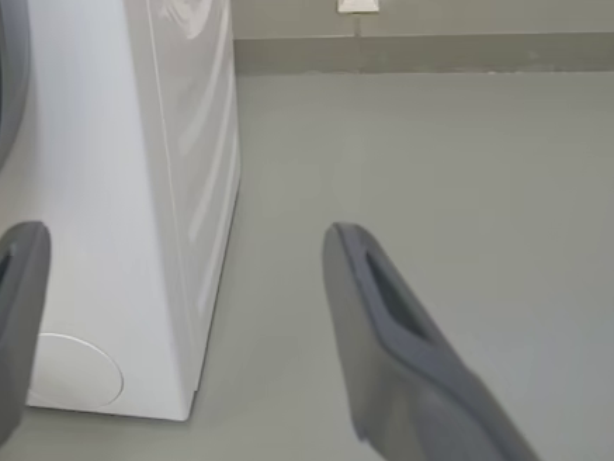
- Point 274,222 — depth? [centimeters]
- Roughly 87.9 centimeters.
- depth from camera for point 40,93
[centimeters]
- About 41.3 centimeters.
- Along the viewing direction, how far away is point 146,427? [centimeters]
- Roughly 64.5 centimeters from the viewpoint.
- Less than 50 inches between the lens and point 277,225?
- yes
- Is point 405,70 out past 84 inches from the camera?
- no
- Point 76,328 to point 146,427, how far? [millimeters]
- About 140 millimeters, straight-line.
